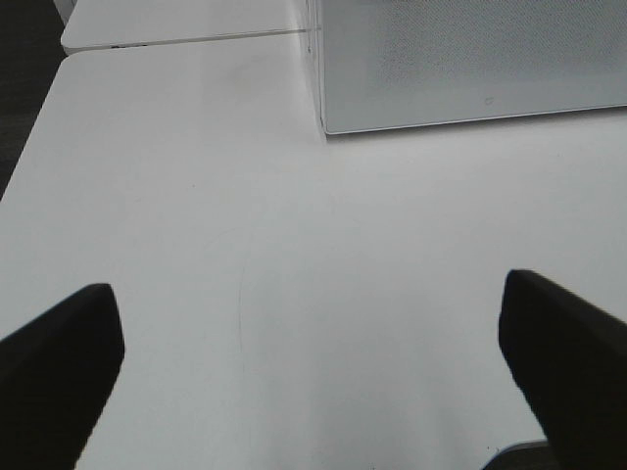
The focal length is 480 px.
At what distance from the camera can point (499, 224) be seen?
37.7 cm

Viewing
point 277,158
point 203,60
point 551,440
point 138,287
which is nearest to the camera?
point 551,440

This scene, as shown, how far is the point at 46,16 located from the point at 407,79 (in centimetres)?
248.6

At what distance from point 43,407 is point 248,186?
1.135 ft

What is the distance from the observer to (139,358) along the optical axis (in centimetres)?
32.5

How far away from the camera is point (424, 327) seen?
32.6 cm

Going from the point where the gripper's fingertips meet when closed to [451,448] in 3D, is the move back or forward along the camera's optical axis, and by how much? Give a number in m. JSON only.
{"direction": "forward", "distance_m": 0.154}

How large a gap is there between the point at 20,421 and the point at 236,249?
0.987 ft

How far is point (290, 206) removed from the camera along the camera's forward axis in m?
0.409

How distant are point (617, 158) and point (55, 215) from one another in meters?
0.483

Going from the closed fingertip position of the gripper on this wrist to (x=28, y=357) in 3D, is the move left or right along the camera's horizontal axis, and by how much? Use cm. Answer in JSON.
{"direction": "left", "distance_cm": 4.9}

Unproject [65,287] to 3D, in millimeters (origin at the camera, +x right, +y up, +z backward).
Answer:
(-186, -56, -368)

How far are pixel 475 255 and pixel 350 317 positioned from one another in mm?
107

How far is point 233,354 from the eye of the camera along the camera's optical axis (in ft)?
1.058

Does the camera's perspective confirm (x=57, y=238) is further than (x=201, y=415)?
Yes

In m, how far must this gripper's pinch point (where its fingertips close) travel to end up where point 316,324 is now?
0.217

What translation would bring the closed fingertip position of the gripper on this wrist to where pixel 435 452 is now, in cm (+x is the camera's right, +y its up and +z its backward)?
(7.0, -10.3, -15.3)

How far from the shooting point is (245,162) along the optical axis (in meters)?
0.452

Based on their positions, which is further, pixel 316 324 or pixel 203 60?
pixel 203 60

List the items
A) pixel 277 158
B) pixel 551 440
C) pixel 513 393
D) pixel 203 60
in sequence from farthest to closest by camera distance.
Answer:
pixel 203 60 → pixel 277 158 → pixel 513 393 → pixel 551 440

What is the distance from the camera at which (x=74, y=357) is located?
0.100 metres

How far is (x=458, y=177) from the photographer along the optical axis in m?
0.415

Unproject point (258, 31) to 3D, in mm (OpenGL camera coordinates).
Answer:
(-70, 236, -630)

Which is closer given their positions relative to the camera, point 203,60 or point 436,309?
point 436,309

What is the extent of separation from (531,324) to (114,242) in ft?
1.167

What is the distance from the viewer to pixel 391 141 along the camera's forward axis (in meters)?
0.452

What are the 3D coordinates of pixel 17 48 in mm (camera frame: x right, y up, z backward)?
(-1299, 729, -2151)
